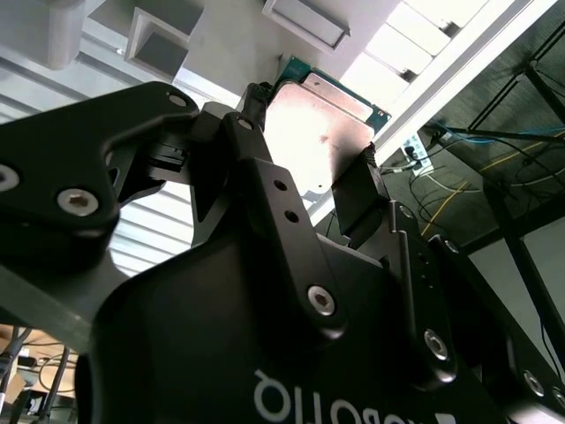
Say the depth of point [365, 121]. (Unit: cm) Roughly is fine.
16 centimeters.
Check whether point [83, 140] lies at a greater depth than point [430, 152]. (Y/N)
N.
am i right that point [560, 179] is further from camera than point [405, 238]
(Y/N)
Y.
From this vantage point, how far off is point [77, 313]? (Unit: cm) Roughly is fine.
6 centimeters.
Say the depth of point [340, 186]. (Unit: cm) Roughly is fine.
17 centimeters.
